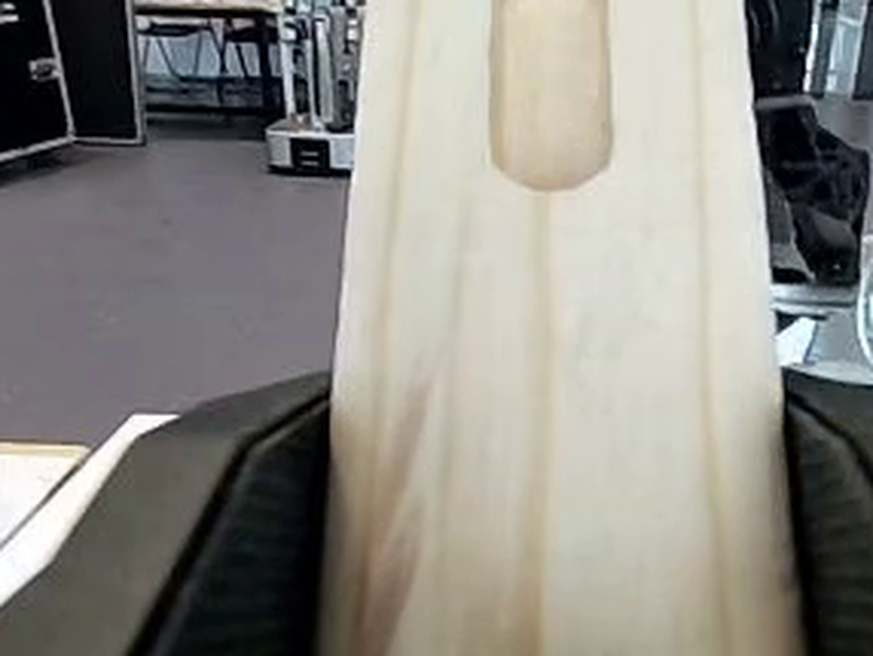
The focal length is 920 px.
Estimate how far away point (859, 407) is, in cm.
7.7
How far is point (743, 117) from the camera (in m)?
0.088
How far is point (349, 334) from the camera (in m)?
0.083
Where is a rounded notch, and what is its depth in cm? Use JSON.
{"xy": [550, 90], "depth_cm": 8.8}
